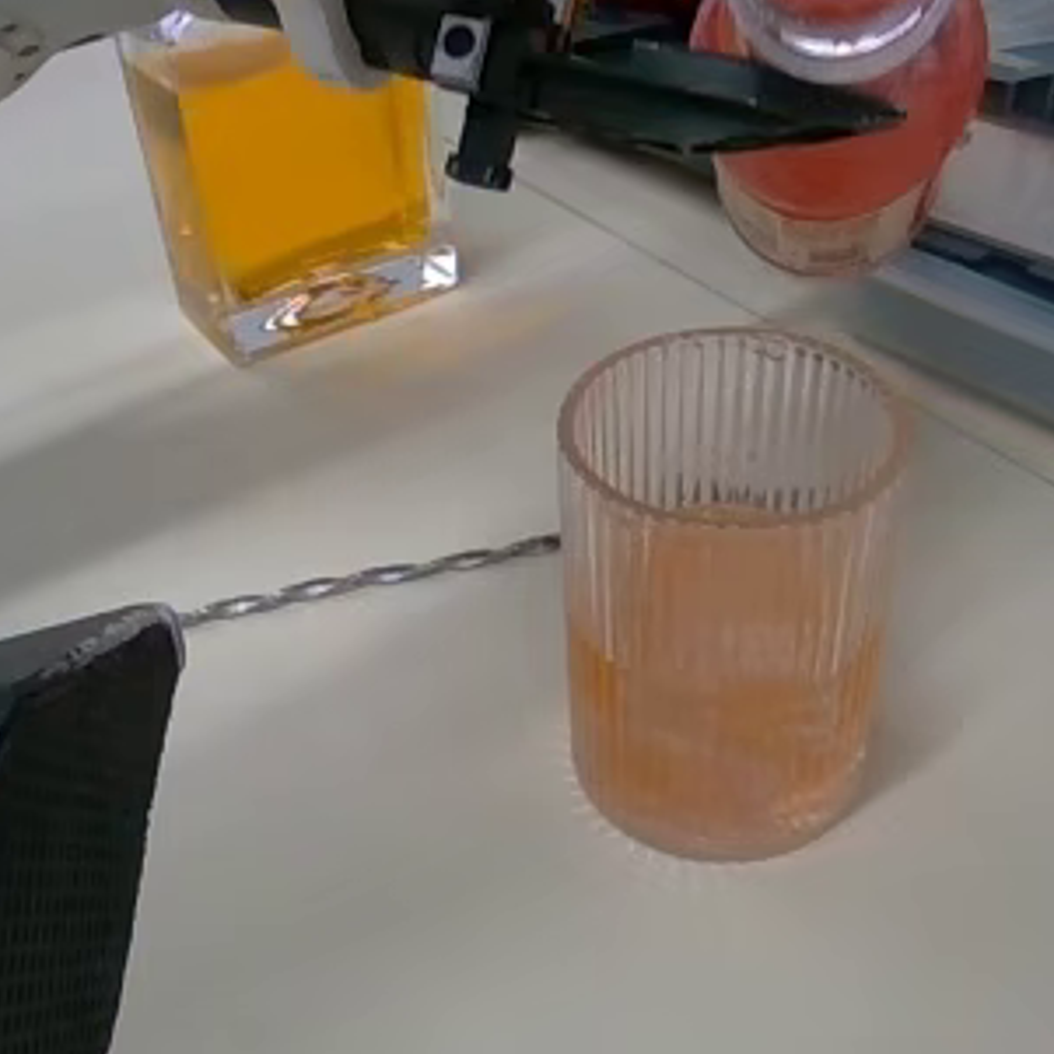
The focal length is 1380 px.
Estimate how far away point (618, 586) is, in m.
0.262
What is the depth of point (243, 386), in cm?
44.4
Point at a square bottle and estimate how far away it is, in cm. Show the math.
Pixel: (281, 176)
Edge pixels: (159, 213), (435, 149)
Span in pixels = sqrt((435 - 159)^2 + (213 - 149)^2) = 283 px
Real span: about 9.2 cm
Depth = focal length * real span / span in pixels = 1380 * 9.2 / 283 = 44.9 cm
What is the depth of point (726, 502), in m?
0.306
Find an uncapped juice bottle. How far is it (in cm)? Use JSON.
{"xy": [838, 40], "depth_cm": 26.0}
